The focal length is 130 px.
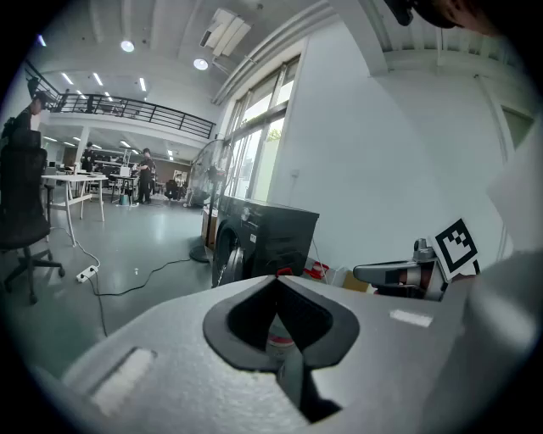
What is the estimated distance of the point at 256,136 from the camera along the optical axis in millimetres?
2683

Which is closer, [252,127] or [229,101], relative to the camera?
[252,127]

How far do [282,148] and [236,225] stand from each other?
1302mm

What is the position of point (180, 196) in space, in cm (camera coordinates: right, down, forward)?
(-404.6, -81.1, 492.5)

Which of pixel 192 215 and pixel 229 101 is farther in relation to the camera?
pixel 229 101

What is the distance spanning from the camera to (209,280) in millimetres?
1118

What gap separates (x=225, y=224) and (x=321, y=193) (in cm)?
87.9

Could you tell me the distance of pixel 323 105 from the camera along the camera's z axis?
1.136m

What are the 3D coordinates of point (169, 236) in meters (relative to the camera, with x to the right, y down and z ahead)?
(-1.635, 0.357, 1.705)

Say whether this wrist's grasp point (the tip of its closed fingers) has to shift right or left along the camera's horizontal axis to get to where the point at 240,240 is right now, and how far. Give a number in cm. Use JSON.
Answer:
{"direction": "left", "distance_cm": 17.3}

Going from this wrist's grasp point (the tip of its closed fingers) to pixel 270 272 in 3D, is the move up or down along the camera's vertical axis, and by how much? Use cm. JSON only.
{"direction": "down", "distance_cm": 25.9}

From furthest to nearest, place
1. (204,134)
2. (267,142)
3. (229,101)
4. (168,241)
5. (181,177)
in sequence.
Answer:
(181,177)
(204,134)
(229,101)
(267,142)
(168,241)

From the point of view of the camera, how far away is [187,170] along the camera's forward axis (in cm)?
525.9

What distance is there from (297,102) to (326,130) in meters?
0.791

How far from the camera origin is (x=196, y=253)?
1471mm

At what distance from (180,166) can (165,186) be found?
1.150m

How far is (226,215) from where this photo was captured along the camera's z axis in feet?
2.688

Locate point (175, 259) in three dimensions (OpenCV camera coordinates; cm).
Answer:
(-113.1, 53.0, 124.4)

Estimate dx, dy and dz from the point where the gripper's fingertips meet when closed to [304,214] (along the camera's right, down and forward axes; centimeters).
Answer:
(18.3, -5.7, 63.8)

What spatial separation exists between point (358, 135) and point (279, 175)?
96.5cm

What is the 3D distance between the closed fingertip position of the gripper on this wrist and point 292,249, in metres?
0.664

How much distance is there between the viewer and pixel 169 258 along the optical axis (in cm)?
123.1

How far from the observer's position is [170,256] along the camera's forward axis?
1.275 metres

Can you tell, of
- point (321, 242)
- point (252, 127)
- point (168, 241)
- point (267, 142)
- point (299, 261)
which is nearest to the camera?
point (299, 261)

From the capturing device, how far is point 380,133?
754mm

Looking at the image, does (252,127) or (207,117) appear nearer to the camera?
(252,127)

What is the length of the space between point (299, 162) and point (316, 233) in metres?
0.793
